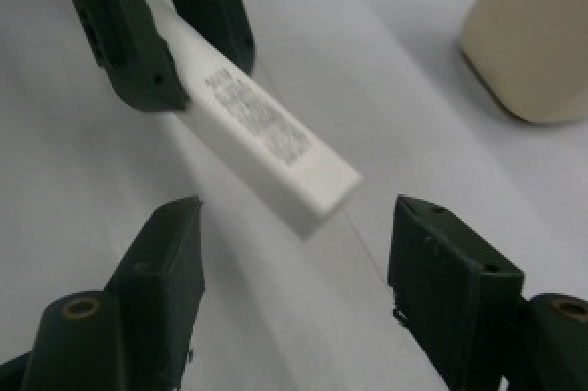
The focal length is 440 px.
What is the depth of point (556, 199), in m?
0.216
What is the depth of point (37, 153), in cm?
17.6
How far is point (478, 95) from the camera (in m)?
0.244
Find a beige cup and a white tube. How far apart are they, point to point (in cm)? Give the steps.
Beige cup: at (572, 33), depth ≈ 19.2 cm
White tube: at (271, 151), depth ≈ 11.9 cm
Offset across the image ≈ 15.0 cm
Depth offset = 19.2 - 11.9 = 7.3 cm
Total distance = sqrt(offset across the image^2 + depth offset^2) = sqrt(15.0^2 + 7.3^2) = 16.7 cm
